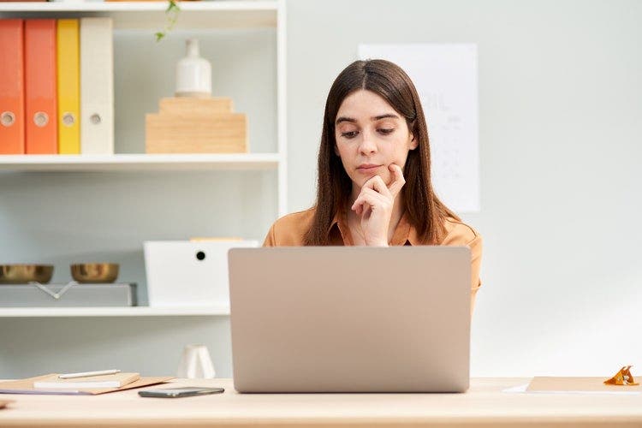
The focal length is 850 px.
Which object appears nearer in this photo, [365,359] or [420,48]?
[365,359]

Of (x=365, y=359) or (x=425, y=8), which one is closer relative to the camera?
(x=365, y=359)

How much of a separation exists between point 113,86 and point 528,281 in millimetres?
1406

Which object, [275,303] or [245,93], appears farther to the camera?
[245,93]

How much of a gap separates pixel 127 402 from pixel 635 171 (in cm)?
199

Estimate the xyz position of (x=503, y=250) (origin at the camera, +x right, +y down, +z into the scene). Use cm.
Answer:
(56, 11, 262)

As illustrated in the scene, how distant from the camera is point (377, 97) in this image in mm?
1917

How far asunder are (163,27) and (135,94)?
0.22m

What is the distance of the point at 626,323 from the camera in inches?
103

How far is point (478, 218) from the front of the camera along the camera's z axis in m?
2.61

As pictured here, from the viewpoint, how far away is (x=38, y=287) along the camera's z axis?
2.34 m

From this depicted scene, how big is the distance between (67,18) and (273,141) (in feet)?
2.28

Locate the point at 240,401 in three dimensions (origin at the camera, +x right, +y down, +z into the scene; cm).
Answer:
(-10, 24, 111)

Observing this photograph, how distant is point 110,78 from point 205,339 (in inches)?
32.4

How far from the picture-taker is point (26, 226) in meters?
2.58

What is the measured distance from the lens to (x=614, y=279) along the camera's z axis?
8.60ft

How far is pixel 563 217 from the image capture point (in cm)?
263

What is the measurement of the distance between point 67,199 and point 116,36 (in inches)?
20.6

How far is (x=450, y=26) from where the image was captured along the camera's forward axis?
2.63m

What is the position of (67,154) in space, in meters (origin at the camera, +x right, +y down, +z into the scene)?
(-0.70, -0.16, 2.34)

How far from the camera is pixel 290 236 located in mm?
2057
